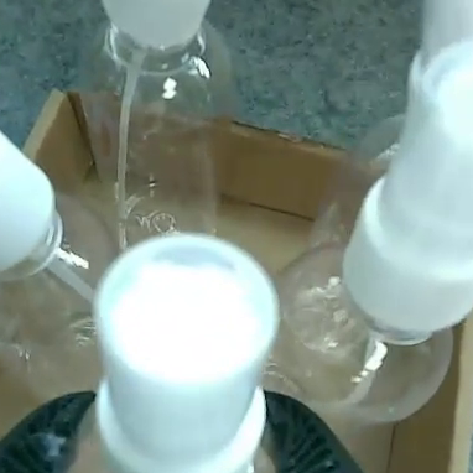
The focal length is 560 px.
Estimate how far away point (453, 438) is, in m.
0.153
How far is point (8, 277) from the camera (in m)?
0.105
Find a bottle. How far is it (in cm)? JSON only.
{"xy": [156, 79], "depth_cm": 13.3}
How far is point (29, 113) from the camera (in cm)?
23.9
